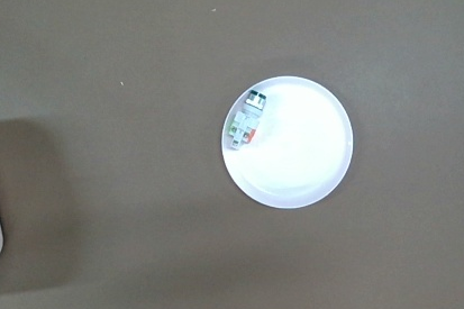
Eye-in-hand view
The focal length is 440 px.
I'd like to know the width of the pink plate at pixel column 303, row 167. No need to be exact.
=> 185 millimetres
Need depth of the pink plate at pixel column 303, row 167 from the camera. No need to be exact.
=> 627 millimetres
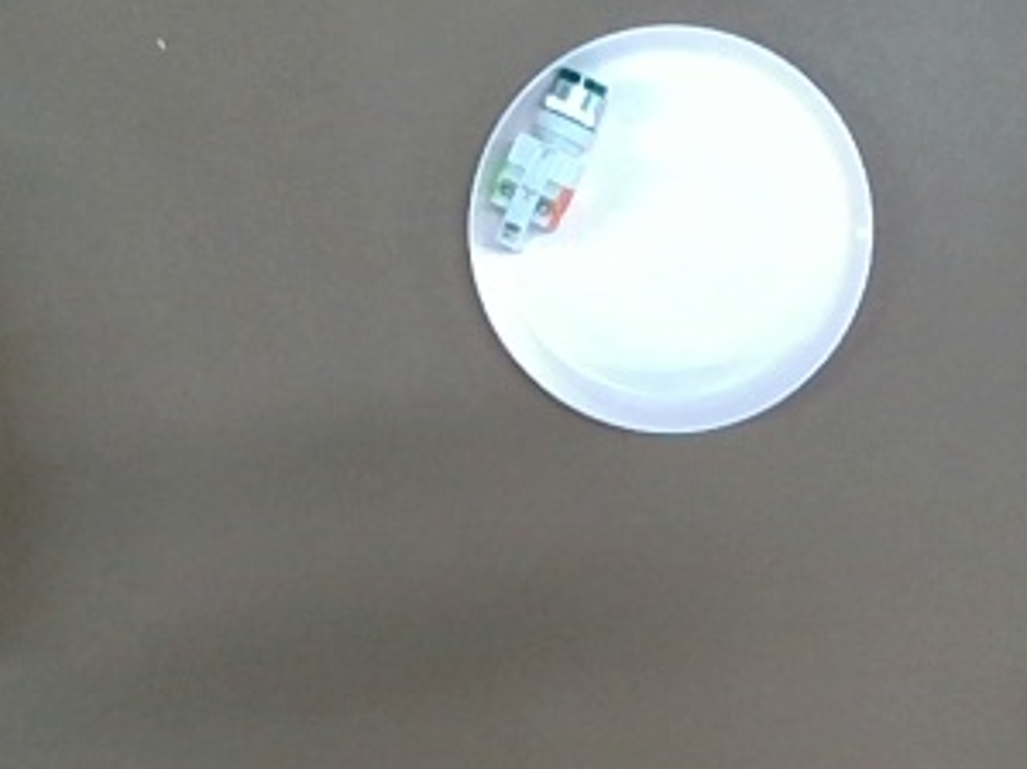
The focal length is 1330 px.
Need depth of the pink plate at pixel column 736, row 320 from the camera. No need to be exact.
=> 624 millimetres
